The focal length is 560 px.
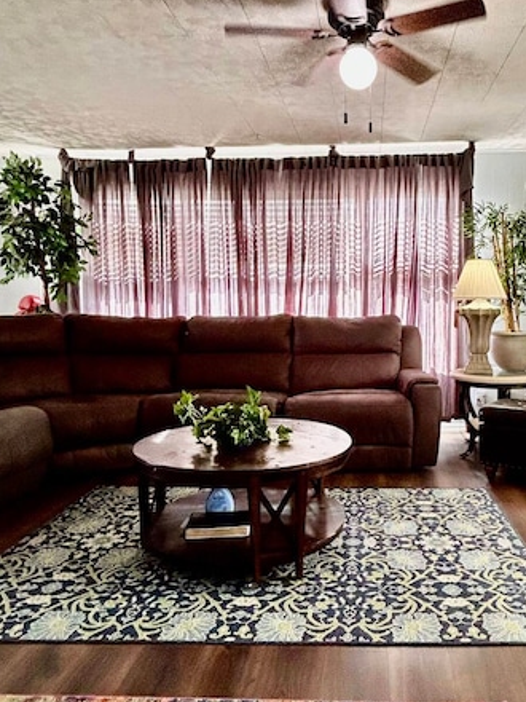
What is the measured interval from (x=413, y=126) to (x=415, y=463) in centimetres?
254

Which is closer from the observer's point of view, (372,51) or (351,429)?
(372,51)

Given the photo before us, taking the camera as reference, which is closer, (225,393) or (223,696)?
(223,696)

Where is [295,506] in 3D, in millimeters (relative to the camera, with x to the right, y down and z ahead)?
(150, 620, 2275)

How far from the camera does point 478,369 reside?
3803mm

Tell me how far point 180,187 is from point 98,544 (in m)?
3.44

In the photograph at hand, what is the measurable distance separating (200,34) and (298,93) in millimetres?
887

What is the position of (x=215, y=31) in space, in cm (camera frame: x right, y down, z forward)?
(-21, -159, 283)

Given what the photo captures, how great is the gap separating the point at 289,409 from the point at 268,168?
7.92 feet

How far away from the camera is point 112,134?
478cm

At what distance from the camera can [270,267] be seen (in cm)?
514

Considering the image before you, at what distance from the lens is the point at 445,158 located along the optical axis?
15.3 ft

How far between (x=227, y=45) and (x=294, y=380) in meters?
2.22

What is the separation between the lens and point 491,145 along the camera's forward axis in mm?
4570

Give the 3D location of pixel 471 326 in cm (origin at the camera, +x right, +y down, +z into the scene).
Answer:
(152, -18, 385)

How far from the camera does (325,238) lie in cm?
500

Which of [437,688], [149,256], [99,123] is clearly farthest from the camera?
[149,256]

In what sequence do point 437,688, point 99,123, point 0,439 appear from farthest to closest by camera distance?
point 99,123, point 0,439, point 437,688

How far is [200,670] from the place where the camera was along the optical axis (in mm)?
1743

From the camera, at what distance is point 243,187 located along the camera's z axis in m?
5.09

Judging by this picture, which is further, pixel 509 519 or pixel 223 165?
pixel 223 165

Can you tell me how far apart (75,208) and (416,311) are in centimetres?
297

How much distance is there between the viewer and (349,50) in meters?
2.37
